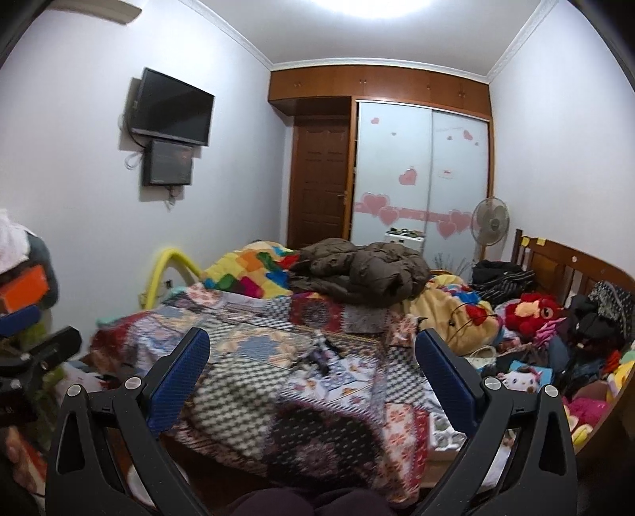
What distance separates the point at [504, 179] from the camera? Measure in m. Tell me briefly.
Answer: About 1.69 m.
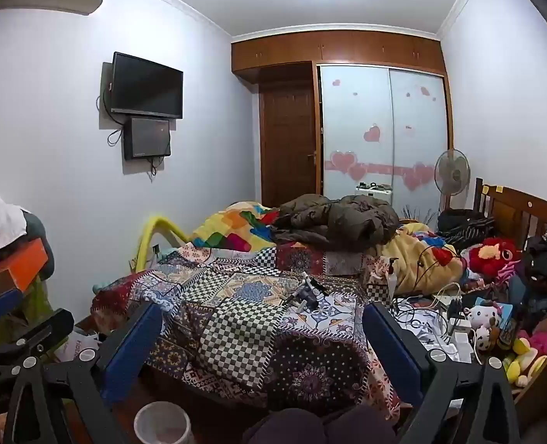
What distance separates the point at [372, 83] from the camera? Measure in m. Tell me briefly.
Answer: About 2.13 m.
